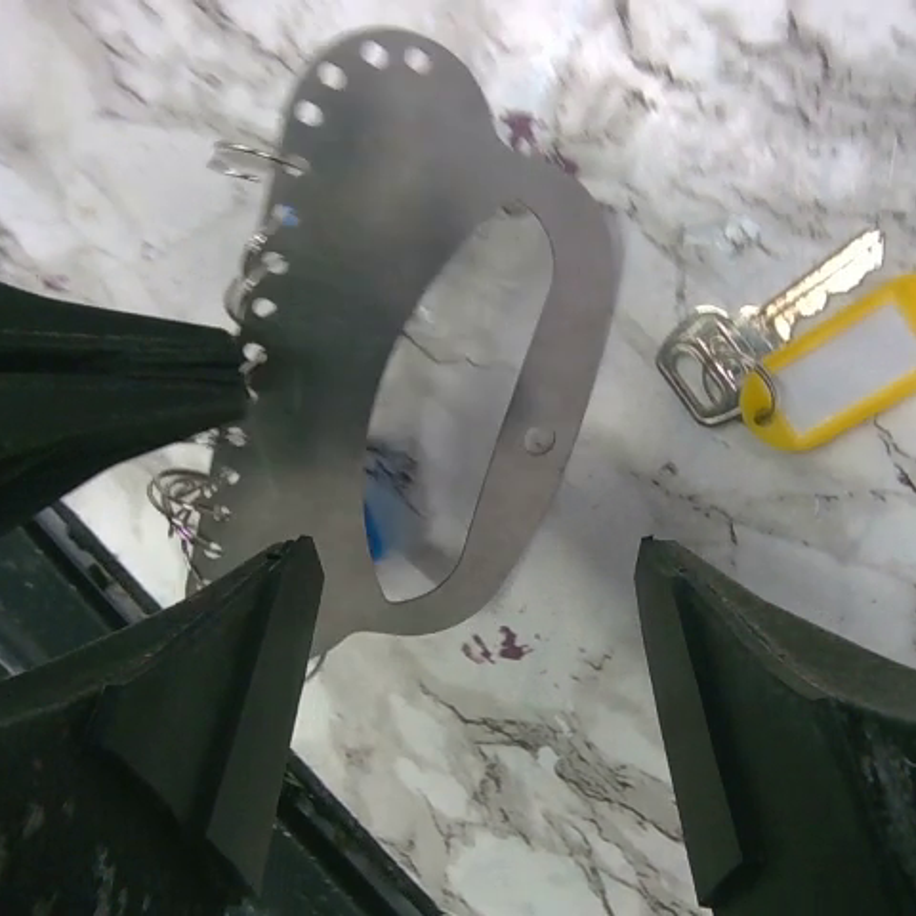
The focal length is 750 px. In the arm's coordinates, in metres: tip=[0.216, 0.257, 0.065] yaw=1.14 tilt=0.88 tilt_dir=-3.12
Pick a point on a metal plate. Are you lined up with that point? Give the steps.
Metal plate: pixel (409, 161)
Spot straight below the gripper: (573, 518)
Error right in the picture ≈ -0.019 m
Error up in the picture ≈ 0.083 m
Picture right, in the arm's axes = (cos(yaw), sin(yaw)) = (cos(1.14), sin(1.14)) = (0.418, 0.909)
Picture up, in the arm's axes = (-sin(yaw), cos(yaw)) = (-0.909, 0.418)
Move = error right × picture right + error up × picture up = -0.019 × (0.418, 0.909) + 0.083 × (-0.909, 0.418) = (-0.083, 0.017) m
Target = tip + move = (0.216, 0.257) + (-0.083, 0.017) = (0.133, 0.274) m
Length of the move = √((-0.083)² + 0.017²) = 0.085 m
Lined up (within 0.02 m)? 0.085 ≥ 0.02, so no
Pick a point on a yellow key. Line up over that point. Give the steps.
Yellow key: pixel (905, 334)
Spot straight below the gripper: (573, 518)
Error right in the picture ≈ 0.075 m
Error up in the picture ≈ 0.043 m
Picture right, in the arm's axes = (cos(yaw), sin(yaw)) = (cos(1.14), sin(1.14)) = (0.418, 0.909)
Picture up, in the arm's axes = (-sin(yaw), cos(yaw)) = (-0.909, 0.418)
Move = error right × picture right + error up × picture up = 0.075 × (0.418, 0.909) + 0.043 × (-0.909, 0.418) = (-0.008, 0.086) m
Target = tip + move = (0.216, 0.257) + (-0.008, 0.086) = (0.208, 0.343) m
Length of the move = √((-0.008)² + 0.086²) = 0.086 m
Lined up to begin with (within 0.02 m)? 0.086 ≥ 0.02, so no
